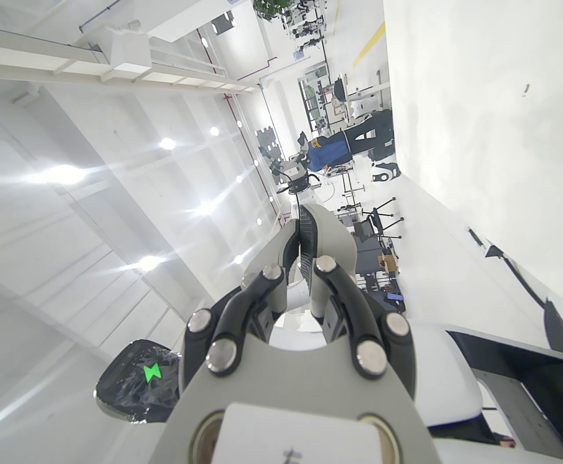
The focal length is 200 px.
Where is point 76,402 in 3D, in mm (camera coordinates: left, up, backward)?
(3596, -3005, -3118)

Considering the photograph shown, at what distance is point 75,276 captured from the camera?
3.718 m

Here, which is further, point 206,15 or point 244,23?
point 244,23

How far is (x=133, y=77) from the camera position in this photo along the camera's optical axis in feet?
15.918

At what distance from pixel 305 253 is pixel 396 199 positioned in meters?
3.758

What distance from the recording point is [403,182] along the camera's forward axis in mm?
2870

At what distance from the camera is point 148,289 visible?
14.916ft

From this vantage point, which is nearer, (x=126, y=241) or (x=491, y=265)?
(x=491, y=265)

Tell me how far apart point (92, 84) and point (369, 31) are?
581.1cm

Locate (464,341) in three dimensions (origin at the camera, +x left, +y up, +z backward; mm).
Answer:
(-379, -284, -448)

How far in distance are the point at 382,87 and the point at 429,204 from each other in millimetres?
1598

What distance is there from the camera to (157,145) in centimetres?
518.2

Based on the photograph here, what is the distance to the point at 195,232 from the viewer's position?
5.395m

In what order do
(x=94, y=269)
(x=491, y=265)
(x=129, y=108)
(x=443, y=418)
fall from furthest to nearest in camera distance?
(x=129, y=108) → (x=94, y=269) → (x=491, y=265) → (x=443, y=418)

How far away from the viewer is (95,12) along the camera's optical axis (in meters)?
3.983

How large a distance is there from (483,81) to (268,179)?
7982 mm

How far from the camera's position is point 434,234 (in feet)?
7.275
